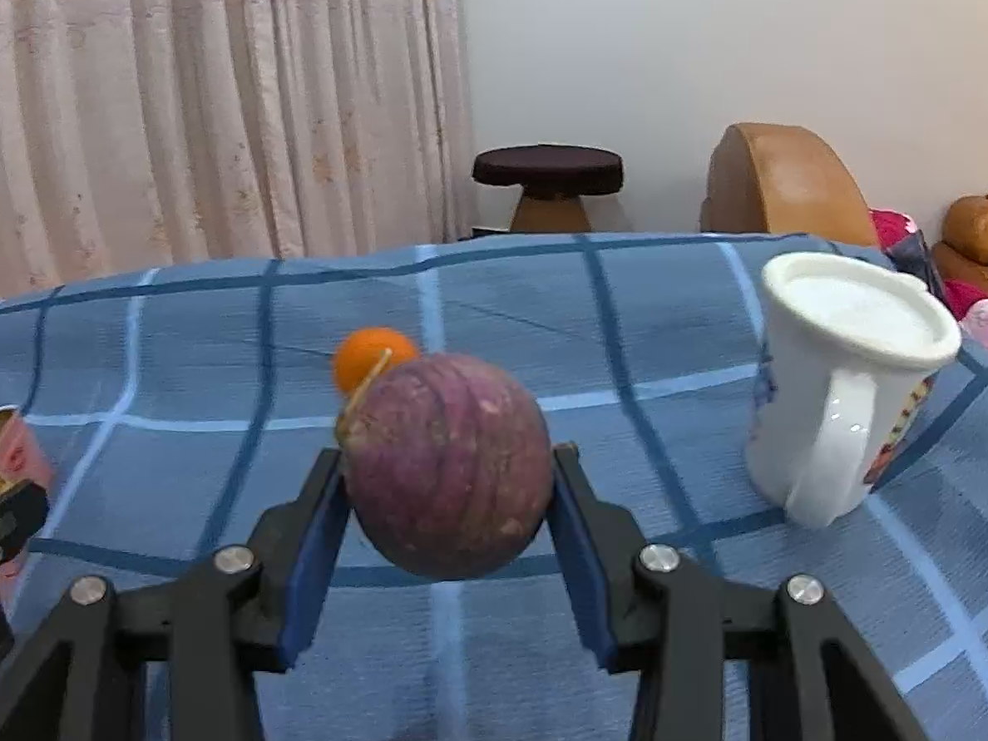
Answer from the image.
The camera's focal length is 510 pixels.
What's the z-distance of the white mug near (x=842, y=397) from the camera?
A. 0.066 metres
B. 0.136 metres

B.

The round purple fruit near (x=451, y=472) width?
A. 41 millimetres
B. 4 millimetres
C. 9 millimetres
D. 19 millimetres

A.

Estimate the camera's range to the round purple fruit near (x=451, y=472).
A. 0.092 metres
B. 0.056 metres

A.

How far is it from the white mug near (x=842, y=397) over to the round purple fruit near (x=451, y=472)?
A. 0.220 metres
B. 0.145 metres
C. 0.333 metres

B.

